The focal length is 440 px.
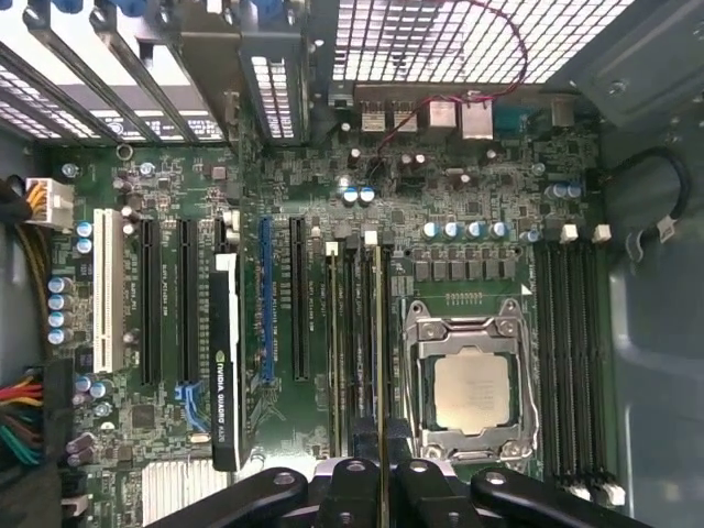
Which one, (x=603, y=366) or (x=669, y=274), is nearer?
(x=669, y=274)

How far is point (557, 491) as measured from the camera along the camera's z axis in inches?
4.08

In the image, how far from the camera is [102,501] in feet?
0.762

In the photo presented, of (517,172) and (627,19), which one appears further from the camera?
(517,172)

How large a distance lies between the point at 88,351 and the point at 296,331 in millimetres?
111

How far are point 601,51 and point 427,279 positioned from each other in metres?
0.137

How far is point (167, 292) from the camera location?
9.48 inches

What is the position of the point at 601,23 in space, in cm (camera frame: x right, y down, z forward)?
(9.9, -9.8, 17.1)

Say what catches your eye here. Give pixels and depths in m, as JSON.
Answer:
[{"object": "processor socket", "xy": [472, 385], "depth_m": 0.245}]

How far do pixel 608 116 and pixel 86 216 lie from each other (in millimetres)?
280

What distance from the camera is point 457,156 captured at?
10.19 inches

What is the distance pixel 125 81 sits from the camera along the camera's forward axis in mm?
173

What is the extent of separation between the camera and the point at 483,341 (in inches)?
9.76

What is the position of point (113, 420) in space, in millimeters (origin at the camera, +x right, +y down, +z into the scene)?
(-128, 82, 235)

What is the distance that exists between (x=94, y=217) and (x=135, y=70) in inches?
4.14

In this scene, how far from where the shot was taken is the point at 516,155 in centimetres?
26.2

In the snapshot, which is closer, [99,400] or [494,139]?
[99,400]

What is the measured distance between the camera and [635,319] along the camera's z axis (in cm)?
24.9
